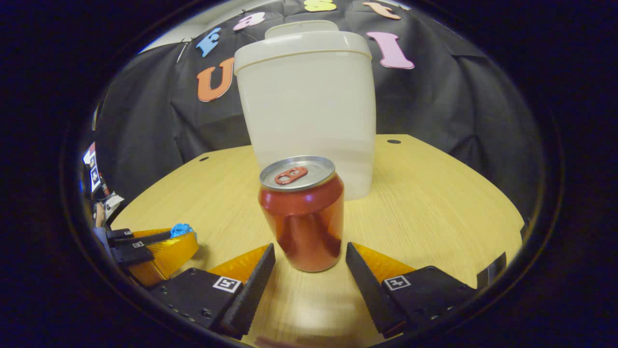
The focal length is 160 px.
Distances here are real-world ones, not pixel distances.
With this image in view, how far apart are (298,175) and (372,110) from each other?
0.493 feet

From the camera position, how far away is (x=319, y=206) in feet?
0.32

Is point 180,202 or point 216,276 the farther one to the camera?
point 180,202

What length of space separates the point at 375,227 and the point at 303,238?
0.13 meters

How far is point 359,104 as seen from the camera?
0.17 meters

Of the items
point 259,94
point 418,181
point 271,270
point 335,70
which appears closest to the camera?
point 271,270

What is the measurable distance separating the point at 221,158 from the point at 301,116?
1.816 feet

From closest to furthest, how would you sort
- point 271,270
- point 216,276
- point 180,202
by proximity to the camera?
point 216,276 < point 271,270 < point 180,202

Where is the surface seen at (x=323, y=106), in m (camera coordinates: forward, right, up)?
(0.172, 0.016, 0.102)

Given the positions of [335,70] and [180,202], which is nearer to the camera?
[335,70]

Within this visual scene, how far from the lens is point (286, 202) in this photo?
0.314ft

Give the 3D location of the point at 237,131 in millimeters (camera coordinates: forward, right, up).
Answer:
(731, -396, 289)

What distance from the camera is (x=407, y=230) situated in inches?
6.59

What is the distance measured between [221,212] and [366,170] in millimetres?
270

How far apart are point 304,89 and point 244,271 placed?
0.22 metres

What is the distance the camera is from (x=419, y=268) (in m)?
0.11

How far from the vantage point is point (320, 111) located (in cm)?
17.6

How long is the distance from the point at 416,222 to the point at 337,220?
15.0cm

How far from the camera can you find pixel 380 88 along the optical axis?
0.53m

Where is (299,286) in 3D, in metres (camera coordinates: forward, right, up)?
(0.123, -0.012, -0.128)

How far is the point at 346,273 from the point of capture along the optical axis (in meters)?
0.13

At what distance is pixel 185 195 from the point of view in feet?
1.09

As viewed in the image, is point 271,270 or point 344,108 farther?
point 344,108
